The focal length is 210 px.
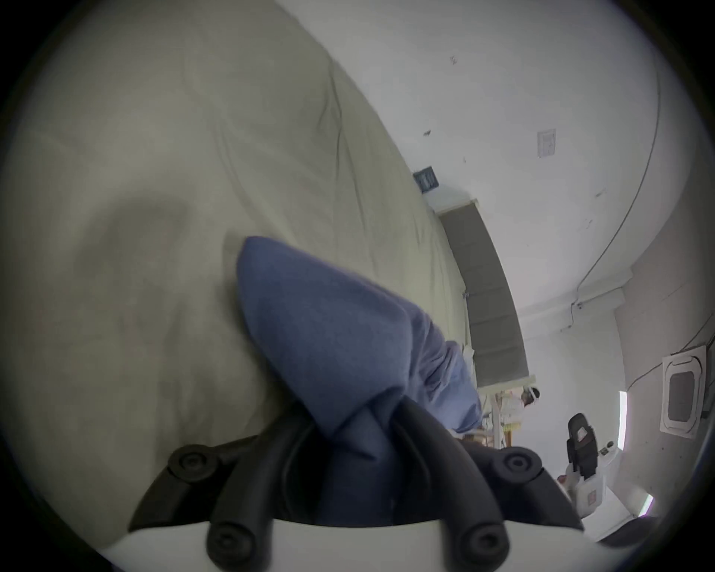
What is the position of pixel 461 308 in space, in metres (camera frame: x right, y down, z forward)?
(0.455, 0.097, 0.854)

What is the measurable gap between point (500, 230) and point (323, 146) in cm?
192.4

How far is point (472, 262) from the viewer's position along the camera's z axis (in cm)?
113.3

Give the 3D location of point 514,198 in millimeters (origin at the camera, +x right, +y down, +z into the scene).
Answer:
(1202, -680, 1241)

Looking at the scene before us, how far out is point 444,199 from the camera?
132.0 centimetres

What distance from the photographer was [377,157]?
0.397 meters

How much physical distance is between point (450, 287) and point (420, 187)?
0.836 metres

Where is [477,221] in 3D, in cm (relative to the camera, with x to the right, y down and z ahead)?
(78.3, -42.7, 120.6)

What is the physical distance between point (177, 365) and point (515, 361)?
1.190m

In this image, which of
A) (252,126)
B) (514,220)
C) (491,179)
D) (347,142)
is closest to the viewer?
(252,126)

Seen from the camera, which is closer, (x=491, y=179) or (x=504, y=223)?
(x=491, y=179)

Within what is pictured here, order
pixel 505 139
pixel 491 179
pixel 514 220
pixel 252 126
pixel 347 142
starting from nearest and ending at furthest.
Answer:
pixel 252 126 → pixel 347 142 → pixel 505 139 → pixel 491 179 → pixel 514 220

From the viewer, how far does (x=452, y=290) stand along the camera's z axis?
0.735 metres

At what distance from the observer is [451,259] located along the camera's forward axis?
3.168 feet

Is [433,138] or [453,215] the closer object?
[433,138]

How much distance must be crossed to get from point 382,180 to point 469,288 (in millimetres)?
955

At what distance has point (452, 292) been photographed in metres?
0.721

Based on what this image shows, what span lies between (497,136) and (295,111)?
1301 mm

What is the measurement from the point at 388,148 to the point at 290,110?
0.515m

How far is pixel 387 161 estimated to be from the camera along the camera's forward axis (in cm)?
46.4

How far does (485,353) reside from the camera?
915mm

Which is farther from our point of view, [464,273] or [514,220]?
[514,220]

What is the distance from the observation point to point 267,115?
12.6 centimetres
